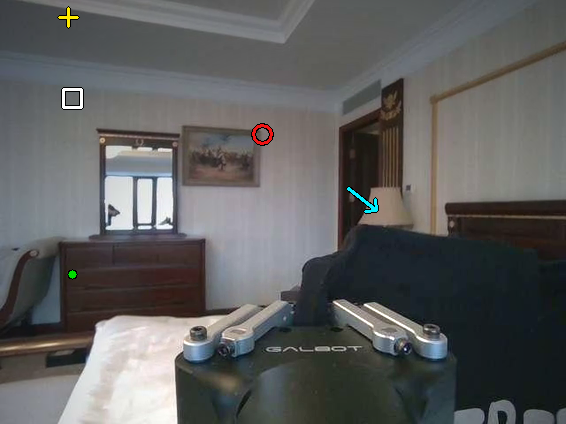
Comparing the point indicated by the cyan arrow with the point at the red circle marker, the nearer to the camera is the point indicated by the cyan arrow.
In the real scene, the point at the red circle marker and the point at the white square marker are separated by 1.81 meters, point to point.
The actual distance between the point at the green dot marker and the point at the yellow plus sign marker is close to 1.92 meters.
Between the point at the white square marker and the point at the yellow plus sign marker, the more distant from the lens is the point at the white square marker.
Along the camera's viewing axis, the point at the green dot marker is 2.80 meters out.
